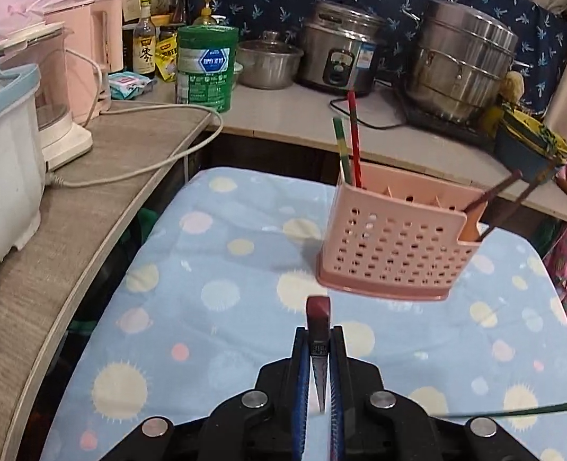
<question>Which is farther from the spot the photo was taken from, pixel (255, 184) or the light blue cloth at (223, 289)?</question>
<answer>pixel (255, 184)</answer>
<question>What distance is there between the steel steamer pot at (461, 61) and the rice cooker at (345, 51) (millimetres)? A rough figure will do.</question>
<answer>around 305 mm</answer>
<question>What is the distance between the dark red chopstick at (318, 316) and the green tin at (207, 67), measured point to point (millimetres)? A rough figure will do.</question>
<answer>around 601 mm</answer>
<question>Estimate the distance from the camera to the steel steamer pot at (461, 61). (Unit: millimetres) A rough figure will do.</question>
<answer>around 636 mm</answer>
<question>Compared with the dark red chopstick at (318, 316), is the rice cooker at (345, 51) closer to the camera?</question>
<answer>no</answer>
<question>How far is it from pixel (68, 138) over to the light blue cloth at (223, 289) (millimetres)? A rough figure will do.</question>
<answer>around 366 mm</answer>
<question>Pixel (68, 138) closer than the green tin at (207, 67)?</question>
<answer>yes</answer>
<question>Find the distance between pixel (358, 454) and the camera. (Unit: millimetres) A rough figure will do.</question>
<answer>around 58 mm</answer>
